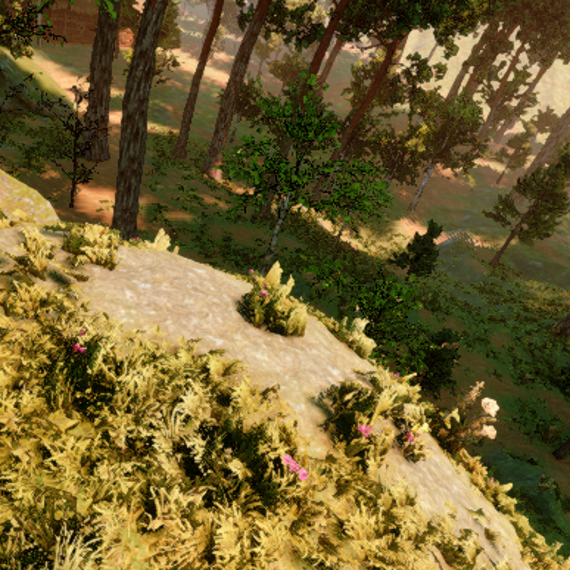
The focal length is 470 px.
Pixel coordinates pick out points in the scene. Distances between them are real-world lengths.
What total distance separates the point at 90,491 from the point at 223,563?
846 mm

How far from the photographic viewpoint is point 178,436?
117 inches

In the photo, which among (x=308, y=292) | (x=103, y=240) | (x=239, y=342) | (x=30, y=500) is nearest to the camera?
(x=30, y=500)

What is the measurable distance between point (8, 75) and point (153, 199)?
1484 cm

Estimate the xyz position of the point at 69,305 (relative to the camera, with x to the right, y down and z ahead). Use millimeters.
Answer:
(-1722, 176, 3669)

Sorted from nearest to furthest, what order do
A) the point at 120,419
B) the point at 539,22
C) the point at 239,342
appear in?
1. the point at 120,419
2. the point at 239,342
3. the point at 539,22

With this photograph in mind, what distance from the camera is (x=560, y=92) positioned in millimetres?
82265

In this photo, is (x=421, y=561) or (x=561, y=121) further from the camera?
(x=561, y=121)

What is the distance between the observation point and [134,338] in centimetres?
357

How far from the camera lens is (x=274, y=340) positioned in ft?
14.9

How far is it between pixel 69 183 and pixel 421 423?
75.7ft

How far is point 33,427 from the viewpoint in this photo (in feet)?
8.77

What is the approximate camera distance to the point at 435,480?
14.0ft

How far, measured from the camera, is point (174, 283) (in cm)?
464

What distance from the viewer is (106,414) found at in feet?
9.59

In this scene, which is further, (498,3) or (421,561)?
(498,3)

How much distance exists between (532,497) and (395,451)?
42.6ft

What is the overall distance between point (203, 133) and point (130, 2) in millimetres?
19177

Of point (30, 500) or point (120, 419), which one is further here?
point (120, 419)

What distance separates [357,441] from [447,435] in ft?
6.24

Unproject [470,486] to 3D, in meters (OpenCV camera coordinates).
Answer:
(1.89, 2.08, 4.77)

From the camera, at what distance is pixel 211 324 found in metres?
4.26

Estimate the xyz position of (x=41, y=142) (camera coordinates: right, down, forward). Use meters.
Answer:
(-13.69, -7.89, 26.49)
